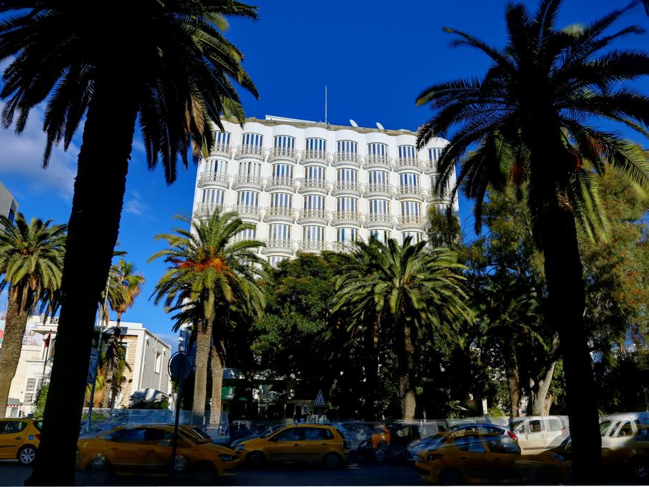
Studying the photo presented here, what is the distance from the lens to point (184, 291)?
2646 cm

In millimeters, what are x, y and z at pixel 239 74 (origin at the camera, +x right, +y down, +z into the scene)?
(-2264, -4514, 13474)

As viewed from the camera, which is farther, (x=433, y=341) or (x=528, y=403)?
(x=528, y=403)

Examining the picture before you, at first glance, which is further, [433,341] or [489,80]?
[433,341]

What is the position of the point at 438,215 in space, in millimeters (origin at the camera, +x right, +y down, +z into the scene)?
(7502, -1829, 32804)

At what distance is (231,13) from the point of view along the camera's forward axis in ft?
40.2

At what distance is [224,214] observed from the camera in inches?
1097

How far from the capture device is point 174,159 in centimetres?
1500

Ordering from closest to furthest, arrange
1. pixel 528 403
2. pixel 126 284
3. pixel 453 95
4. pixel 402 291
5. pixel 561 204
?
pixel 561 204
pixel 453 95
pixel 402 291
pixel 528 403
pixel 126 284

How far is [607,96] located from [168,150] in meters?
11.8

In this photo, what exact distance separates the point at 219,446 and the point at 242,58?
10.4 meters

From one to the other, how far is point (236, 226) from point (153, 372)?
2816 centimetres

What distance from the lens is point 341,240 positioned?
48.1m

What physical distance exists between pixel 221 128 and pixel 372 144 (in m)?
39.9

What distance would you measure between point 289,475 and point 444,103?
11.2 m

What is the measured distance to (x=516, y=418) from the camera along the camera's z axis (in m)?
22.7

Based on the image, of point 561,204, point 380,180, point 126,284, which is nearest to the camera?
point 561,204

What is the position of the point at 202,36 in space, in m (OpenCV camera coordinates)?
(-2.90, -4.94, 12.04)

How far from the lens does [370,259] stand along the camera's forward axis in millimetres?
25834

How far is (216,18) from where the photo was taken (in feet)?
43.6

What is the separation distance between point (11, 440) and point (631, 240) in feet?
88.8

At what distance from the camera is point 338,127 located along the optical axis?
54792mm

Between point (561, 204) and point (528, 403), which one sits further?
point (528, 403)
